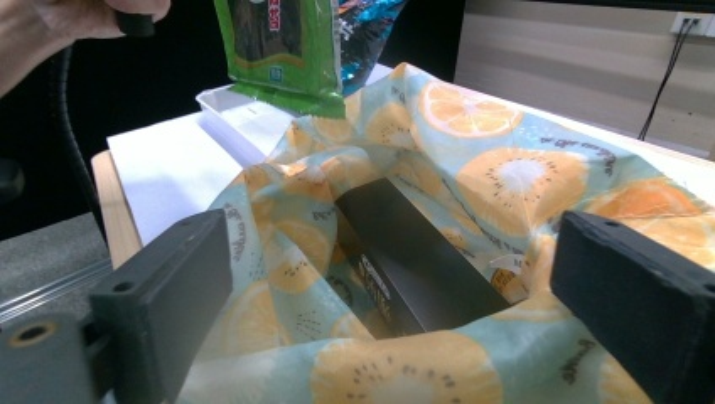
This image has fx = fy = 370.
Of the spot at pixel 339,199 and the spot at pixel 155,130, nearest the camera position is the spot at pixel 339,199.
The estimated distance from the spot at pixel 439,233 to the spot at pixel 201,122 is 45.7 cm.
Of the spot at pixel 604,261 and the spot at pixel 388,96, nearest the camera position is the spot at pixel 604,261.
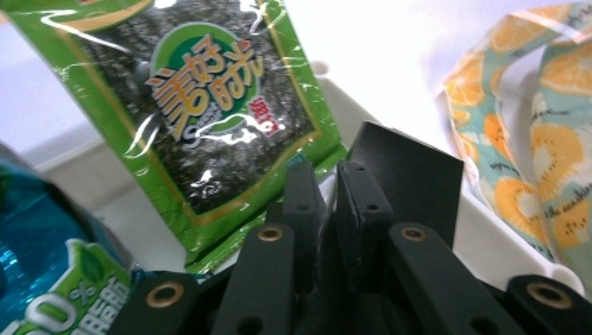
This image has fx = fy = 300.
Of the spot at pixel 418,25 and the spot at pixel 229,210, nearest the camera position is the spot at pixel 229,210.
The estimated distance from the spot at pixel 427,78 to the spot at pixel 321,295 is 23.0 cm.
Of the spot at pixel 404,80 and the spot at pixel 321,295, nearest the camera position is the spot at pixel 321,295.
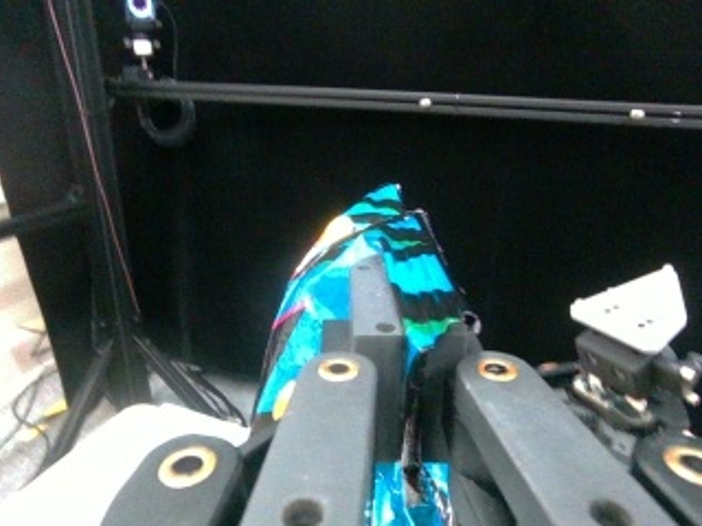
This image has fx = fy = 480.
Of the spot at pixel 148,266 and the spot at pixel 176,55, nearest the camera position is the spot at pixel 176,55.
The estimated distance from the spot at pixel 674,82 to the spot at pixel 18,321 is 198.4 cm.
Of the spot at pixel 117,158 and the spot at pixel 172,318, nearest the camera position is the spot at pixel 117,158.
